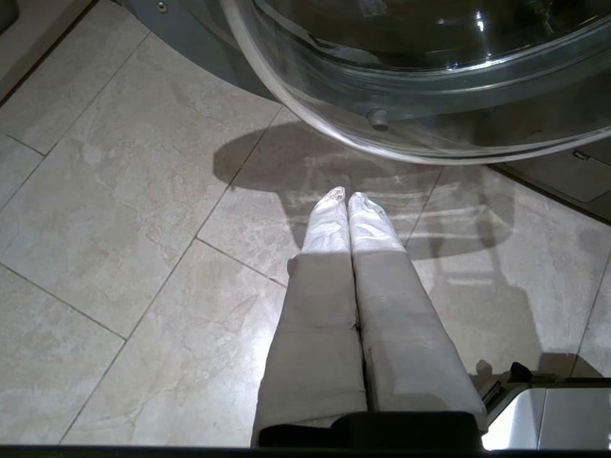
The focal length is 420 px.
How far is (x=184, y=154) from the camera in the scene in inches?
31.82

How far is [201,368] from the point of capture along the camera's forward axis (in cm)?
67.9

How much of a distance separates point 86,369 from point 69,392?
41mm

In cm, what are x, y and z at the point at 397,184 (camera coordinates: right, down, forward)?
(17.7, -8.6, 79.1)

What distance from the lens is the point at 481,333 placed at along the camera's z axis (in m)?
0.70

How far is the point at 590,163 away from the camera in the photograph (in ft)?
2.14

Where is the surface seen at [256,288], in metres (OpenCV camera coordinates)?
(-0.086, 0.105, 0.724)

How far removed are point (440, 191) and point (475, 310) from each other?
22.9cm

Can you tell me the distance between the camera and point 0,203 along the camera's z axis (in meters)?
0.77

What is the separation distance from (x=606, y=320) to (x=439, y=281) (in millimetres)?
297

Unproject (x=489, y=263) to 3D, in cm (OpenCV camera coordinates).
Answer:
(33.3, 6.3, 74.1)

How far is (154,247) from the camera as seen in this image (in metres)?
0.75

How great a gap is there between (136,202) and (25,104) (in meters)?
0.33

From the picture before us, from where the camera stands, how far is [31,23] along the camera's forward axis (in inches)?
33.46

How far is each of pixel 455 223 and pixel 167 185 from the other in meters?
0.55

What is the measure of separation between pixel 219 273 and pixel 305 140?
12.19 inches

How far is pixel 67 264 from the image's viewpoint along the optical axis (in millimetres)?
735

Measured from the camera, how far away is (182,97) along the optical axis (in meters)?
0.85
